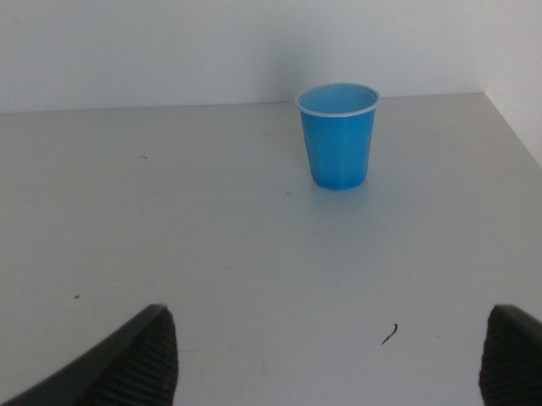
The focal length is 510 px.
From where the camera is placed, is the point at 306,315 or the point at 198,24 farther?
the point at 198,24

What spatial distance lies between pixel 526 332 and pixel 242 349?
22.6 cm

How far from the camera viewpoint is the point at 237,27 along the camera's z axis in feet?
1.923

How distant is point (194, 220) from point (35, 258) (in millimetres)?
123

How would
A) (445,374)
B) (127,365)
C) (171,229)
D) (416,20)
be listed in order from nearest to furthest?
(127,365)
(445,374)
(171,229)
(416,20)

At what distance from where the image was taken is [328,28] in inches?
22.77

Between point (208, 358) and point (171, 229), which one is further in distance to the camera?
point (171, 229)

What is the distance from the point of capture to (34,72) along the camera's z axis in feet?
2.091

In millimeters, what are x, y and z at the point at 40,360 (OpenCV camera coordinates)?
(-138, 94, 313)

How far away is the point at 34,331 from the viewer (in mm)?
335

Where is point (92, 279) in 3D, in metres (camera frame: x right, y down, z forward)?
(-0.128, 0.055, 0.375)

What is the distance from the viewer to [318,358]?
0.292 m

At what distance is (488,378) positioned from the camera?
11.3 cm

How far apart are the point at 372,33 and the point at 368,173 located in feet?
0.653

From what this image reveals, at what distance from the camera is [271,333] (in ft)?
1.025

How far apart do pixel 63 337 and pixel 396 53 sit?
458 millimetres

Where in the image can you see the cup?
[338,134]

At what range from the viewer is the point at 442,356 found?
28.4 cm
